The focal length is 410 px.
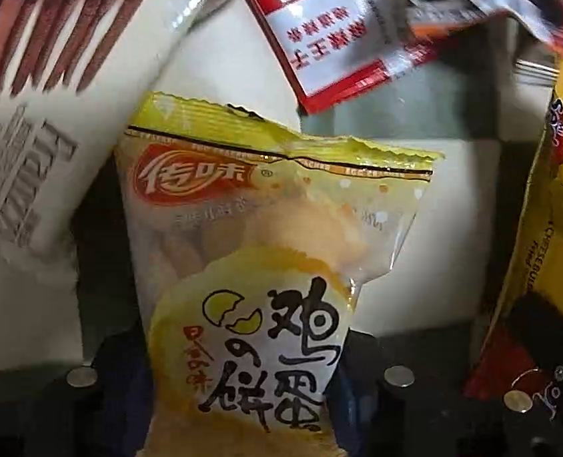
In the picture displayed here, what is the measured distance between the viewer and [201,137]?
0.271 feet

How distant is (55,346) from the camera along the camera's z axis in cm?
10.8

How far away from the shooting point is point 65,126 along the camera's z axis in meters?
0.09

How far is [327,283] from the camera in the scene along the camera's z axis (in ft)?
0.27

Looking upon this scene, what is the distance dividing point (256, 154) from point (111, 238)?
0.05 m

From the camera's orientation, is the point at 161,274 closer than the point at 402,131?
Yes

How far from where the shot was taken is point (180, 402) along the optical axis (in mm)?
83

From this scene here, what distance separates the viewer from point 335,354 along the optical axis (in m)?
0.08

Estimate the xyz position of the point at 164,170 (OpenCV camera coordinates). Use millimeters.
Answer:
(-24, -12, 83)

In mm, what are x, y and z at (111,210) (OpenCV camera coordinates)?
(-47, -4, 108)

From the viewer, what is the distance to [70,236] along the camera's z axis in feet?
0.34

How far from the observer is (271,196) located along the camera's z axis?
0.08 m

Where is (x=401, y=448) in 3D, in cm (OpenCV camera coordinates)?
(2.1, 3.7, 6.0)

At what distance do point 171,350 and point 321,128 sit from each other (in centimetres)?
7.2

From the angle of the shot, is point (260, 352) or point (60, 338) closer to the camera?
point (260, 352)

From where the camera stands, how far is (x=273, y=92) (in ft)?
0.36

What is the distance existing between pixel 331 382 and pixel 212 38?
0.302ft

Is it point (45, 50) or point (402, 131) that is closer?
point (45, 50)

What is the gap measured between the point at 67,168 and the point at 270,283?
5.9 centimetres

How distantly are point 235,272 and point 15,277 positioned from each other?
0.07 metres

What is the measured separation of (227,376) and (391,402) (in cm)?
3.4
